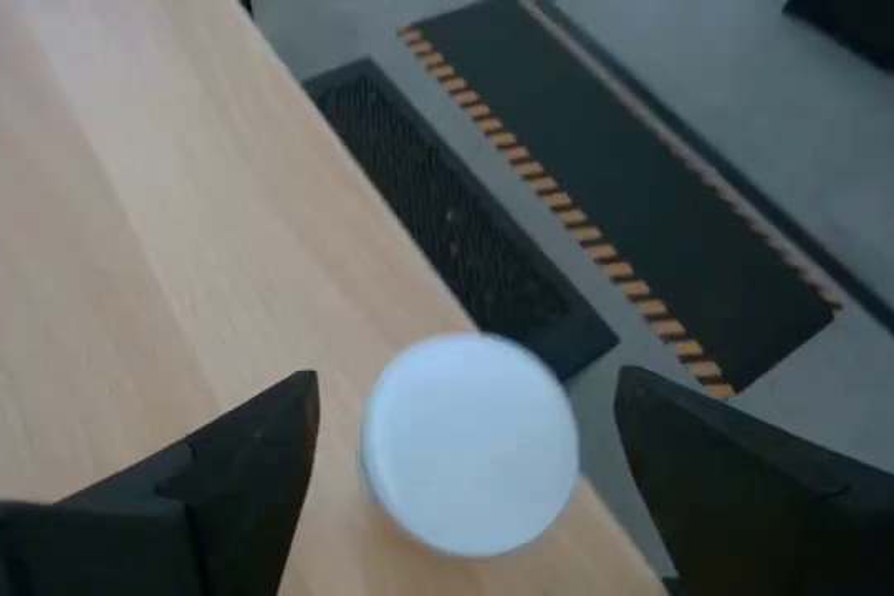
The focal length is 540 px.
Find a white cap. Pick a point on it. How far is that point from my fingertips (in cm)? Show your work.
Where the fingertips would meet: pixel (469, 392), depth ≈ 10.9 cm
White cap: pixel (467, 441), depth ≈ 10.5 cm
Forward = object depth − fingertip depth = 10.5 − 10.9 = -0.4 cm
Right of the fingertips ≈ -0.1 cm
Down from the fingertips ≈ 0.9 cm
Distance = √(forward² + right² + down²) = √((-0.4)² + (-0.1)² + 0.9²) = 1.0 cm
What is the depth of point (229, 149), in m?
0.22
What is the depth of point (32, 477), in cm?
15.5
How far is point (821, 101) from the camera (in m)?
1.84
